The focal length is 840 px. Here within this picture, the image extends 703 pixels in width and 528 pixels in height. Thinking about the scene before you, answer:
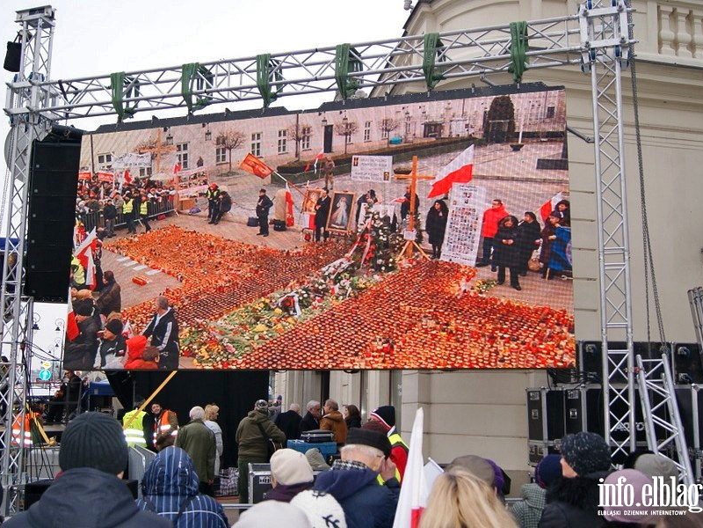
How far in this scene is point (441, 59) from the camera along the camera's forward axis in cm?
1040

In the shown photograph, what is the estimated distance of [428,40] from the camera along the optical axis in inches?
400

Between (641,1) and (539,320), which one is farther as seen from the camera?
(641,1)

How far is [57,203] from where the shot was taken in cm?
1170

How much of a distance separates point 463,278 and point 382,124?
226cm

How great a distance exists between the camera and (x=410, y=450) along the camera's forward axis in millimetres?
3446

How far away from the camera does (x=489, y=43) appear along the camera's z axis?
9.89 m

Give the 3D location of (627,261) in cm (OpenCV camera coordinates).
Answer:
(302, -2, 917)

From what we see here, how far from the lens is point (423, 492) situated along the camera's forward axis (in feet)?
10.9

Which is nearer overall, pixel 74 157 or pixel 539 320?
pixel 539 320

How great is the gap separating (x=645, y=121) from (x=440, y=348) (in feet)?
15.4

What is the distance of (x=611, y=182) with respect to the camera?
9.45m

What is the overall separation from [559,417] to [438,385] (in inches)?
91.0

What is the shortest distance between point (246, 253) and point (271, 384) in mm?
24560

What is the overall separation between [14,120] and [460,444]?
7561mm

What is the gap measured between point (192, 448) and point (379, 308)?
2.84 m

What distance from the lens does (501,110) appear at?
10.5 metres

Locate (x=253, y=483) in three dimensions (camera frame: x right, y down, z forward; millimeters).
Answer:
(-963, 2155, 8208)

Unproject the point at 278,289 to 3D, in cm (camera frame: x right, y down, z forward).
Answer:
(-97, 33, 1105)

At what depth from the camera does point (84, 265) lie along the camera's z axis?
38.9 ft
